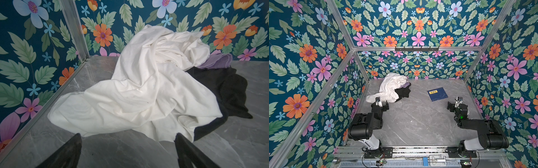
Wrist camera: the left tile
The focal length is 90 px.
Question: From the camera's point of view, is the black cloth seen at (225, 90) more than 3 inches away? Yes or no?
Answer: Yes.

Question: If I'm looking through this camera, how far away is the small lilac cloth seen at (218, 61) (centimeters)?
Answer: 21.3 centimeters.

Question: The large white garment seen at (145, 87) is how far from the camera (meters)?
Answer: 0.206 meters.

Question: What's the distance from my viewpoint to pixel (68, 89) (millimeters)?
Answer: 272 millimeters.

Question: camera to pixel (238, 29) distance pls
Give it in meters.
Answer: 0.348 meters.

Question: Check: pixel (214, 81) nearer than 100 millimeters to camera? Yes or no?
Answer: No.

